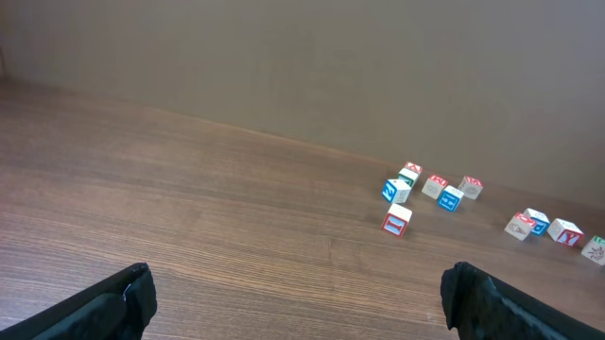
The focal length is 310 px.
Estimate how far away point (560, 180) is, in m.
0.67
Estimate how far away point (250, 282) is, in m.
0.31
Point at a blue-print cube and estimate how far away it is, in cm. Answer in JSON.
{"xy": [450, 197], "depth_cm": 52.0}
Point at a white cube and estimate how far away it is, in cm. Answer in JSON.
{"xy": [520, 227], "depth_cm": 49.3}
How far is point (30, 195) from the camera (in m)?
0.34
